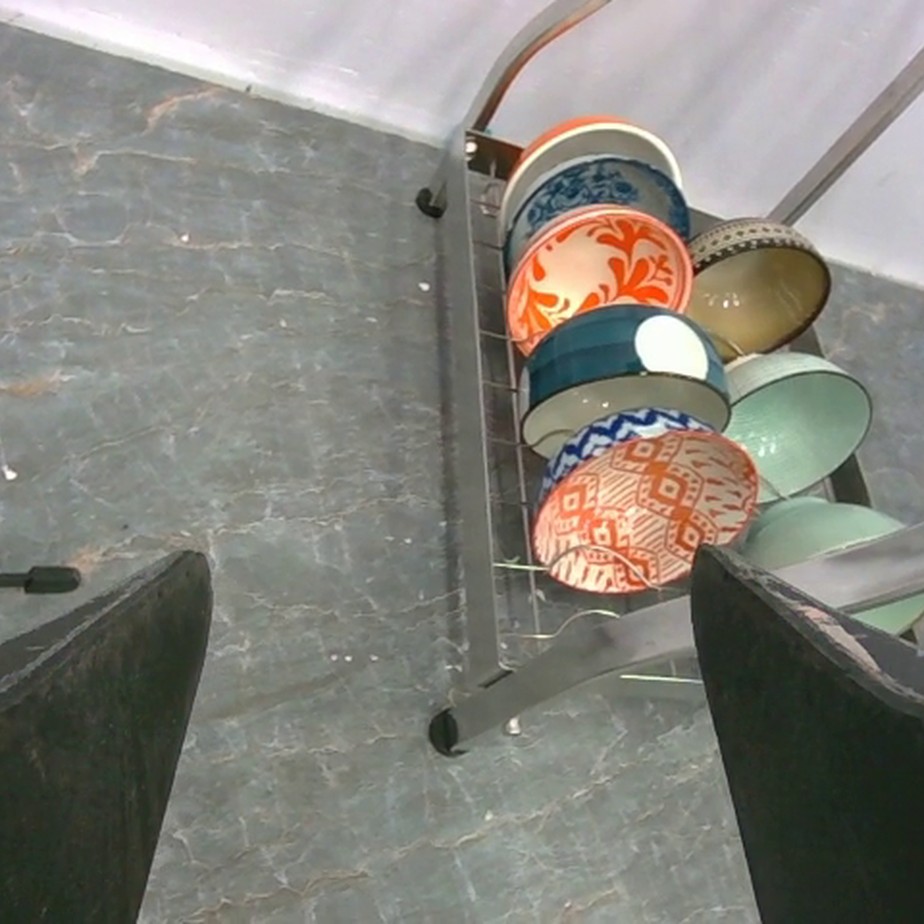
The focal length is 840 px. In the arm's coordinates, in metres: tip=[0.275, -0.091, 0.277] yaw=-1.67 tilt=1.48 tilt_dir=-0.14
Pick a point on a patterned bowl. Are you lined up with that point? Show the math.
Patterned bowl: at (605, 258)
Spot straight below the gripper: (202, 827)
Offset right in the image ≈ 0.170 m
Offset up in the image ≈ 0.308 m
Image right, in the arm's axes = (cos(yaw), sin(yaw)) = (cos(-1.67), sin(-1.67)) = (-0.099, -0.995)
Image up, in the arm's axes = (-sin(yaw), cos(yaw)) = (0.995, -0.099)
Move = offset right × image right + offset up × image up = 0.170 × (-0.099, -0.995) + 0.308 × (0.995, -0.099) = (0.290, -0.200) m
Goal = tip + move = (0.275, -0.091) + (0.290, -0.200) = (0.565, -0.291) m
Length of the move = √(0.290² + (-0.200)²) = 0.352 m
Lined up (within 0.02 m)? 0.352 ≥ 0.02, so no
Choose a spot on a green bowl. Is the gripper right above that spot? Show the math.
Green bowl: at (803, 528)
Spot straight below the gripper: (202, 827)
Offset right in the image ≈ 0.263 m
Offset up in the image ≈ 0.141 m
Image right, in the arm's axes = (cos(yaw), sin(yaw)) = (cos(-1.67), sin(-1.67)) = (-0.099, -0.995)
Image up, in the arm's axes = (-sin(yaw), cos(yaw)) = (0.995, -0.099)
Move = offset right × image right + offset up × image up = 0.263 × (-0.099, -0.995) + 0.141 × (0.995, -0.099) = (0.114, -0.276) m
Goal = tip + move = (0.275, -0.091) + (0.114, -0.276) = (0.389, -0.367) m
Length of the move = √(0.114² + (-0.276)²) = 0.299 m
Lined up (within 0.02 m)? 0.299 ≥ 0.02, so no
